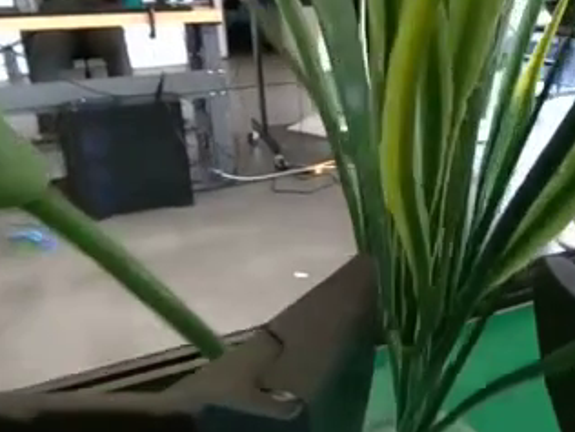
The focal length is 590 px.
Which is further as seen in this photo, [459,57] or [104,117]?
[104,117]

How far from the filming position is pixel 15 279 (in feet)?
8.01

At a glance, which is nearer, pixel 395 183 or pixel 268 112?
pixel 395 183

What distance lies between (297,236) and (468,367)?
2.22 metres

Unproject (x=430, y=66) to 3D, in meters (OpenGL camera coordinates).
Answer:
(0.023, 0.024, -0.090)

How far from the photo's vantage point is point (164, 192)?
2938 millimetres

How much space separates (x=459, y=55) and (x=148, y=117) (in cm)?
280.0

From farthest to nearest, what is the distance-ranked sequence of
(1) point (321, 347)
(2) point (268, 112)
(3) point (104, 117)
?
(2) point (268, 112) → (3) point (104, 117) → (1) point (321, 347)

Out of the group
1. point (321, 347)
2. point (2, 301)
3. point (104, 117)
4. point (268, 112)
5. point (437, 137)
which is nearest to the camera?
point (321, 347)

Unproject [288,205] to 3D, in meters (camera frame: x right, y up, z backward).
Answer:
(0.016, 0.055, -2.867)

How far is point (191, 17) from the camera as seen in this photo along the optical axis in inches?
107.86

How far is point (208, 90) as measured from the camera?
2987mm

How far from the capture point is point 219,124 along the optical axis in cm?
316.3

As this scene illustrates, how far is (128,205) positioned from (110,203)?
0.252 feet

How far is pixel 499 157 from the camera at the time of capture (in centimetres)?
9.4

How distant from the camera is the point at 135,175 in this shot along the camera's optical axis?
287.1 cm

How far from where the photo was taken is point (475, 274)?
98 mm

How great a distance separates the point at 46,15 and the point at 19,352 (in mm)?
1413

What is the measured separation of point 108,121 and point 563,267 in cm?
280.7

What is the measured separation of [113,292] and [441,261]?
89.66 inches

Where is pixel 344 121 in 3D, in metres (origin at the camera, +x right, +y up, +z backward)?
(0.011, 0.017, -0.106)

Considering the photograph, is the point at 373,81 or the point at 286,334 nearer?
the point at 286,334

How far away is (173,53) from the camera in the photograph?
3080 mm
